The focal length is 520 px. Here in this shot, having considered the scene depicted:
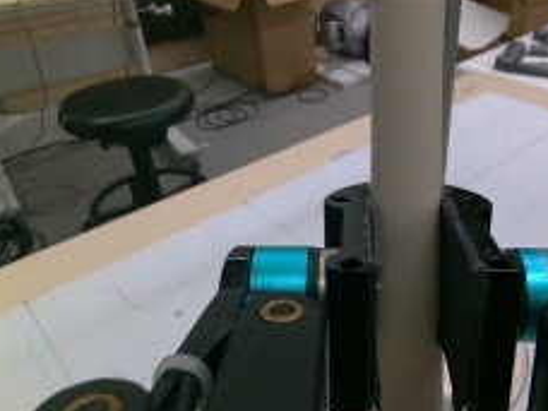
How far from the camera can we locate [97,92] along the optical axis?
137.0 centimetres

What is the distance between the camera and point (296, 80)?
246.8cm

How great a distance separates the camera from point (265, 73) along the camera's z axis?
93.06 inches

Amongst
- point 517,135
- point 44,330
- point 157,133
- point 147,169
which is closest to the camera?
point 44,330

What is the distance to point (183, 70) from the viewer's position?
9.157ft

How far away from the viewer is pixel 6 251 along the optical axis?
63.31 inches

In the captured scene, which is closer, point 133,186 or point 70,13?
point 133,186

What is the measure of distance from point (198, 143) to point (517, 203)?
170.5 centimetres

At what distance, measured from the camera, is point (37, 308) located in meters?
0.422

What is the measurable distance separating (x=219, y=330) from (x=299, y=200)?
1.450ft

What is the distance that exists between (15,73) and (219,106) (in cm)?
78.0

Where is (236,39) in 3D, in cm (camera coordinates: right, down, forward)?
(-16.0, -75.8, 243.1)

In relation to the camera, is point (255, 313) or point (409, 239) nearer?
point (255, 313)

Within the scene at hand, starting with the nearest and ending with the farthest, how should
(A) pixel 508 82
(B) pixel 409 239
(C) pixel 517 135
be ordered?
(B) pixel 409 239, (C) pixel 517 135, (A) pixel 508 82

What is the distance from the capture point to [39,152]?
84.75 inches

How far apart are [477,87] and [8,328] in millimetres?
624

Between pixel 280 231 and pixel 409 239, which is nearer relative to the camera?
pixel 409 239

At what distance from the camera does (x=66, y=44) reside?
76.52 inches

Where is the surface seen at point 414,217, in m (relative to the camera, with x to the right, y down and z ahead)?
(0.025, 0.002, 0.090)

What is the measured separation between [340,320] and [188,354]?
0.85 inches

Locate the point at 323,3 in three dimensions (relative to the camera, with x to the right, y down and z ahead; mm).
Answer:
(287, -1152, 2959)

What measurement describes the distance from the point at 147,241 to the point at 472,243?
428 millimetres

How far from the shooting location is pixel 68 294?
1.418 ft
